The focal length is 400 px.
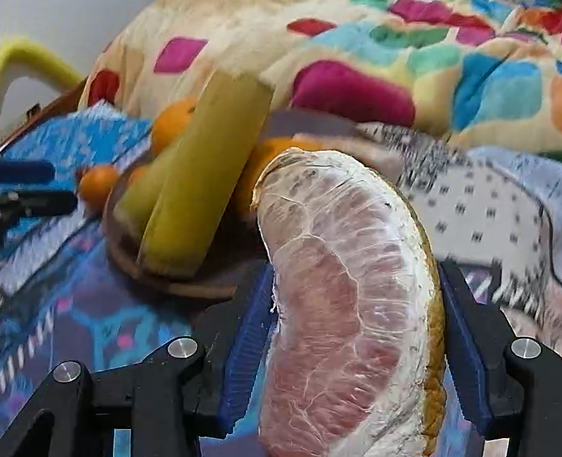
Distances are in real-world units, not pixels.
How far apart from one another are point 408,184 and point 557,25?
0.821 metres

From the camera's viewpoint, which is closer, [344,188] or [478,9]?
[344,188]

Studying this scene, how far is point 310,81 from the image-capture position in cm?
45.1

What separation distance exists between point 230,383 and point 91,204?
0.804ft

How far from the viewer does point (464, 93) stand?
1.466 ft

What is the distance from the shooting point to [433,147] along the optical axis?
0.273 metres

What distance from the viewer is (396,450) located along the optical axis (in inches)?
3.41

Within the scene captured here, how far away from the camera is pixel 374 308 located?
96mm

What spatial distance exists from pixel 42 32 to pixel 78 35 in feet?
0.608

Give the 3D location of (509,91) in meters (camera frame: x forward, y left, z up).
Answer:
(0.427, -0.286, 0.169)

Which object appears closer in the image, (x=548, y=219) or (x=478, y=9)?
(x=548, y=219)

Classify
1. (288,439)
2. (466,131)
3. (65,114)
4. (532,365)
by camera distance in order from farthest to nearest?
1. (65,114)
2. (466,131)
3. (288,439)
4. (532,365)

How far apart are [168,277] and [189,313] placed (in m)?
0.022

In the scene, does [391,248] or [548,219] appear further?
[548,219]

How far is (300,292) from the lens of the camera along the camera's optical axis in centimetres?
10.8

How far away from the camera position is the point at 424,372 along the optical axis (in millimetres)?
90

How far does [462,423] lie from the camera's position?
142 millimetres

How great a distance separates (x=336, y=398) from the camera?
0.093m

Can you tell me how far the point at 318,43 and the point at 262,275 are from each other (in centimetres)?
45.7

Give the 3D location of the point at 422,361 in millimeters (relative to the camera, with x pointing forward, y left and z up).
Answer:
(90, -33, -33)

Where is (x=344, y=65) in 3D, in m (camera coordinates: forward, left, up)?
(0.446, -0.072, 0.193)

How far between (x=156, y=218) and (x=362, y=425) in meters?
0.139

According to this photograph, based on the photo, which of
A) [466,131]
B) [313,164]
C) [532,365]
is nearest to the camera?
[532,365]
